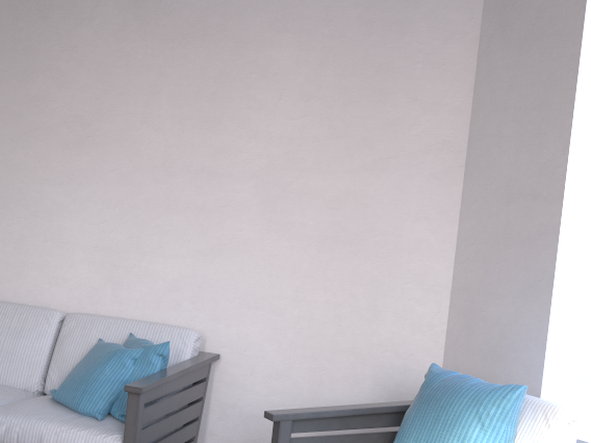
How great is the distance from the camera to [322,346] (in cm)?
406

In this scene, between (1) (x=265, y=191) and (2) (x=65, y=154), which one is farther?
(2) (x=65, y=154)

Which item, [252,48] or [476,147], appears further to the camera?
[252,48]

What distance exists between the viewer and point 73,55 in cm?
447

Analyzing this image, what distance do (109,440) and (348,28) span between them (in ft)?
6.64

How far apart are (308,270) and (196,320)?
1.91 feet

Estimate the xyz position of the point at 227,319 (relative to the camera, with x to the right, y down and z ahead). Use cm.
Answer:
(-31, 45, 419)

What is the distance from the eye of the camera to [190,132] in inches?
169

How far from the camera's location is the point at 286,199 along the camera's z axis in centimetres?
414

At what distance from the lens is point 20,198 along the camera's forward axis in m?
4.51

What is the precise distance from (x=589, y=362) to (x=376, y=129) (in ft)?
4.35

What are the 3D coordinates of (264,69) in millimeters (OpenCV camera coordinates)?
(-139, -685, 4200)

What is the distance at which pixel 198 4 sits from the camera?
4305mm

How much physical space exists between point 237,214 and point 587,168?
1546 mm

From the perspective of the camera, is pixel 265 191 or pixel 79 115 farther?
pixel 79 115

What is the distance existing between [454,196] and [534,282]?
0.60 meters

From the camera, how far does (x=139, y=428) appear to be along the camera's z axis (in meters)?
3.43

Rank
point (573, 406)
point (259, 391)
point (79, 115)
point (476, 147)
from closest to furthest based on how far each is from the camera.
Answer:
point (573, 406), point (476, 147), point (259, 391), point (79, 115)

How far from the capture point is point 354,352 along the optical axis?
4.02m

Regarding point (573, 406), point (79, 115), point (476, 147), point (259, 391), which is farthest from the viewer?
point (79, 115)

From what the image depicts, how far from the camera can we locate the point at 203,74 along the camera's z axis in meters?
4.28

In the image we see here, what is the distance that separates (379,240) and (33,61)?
6.29ft

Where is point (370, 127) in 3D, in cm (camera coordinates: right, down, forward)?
(33, -41, 405)
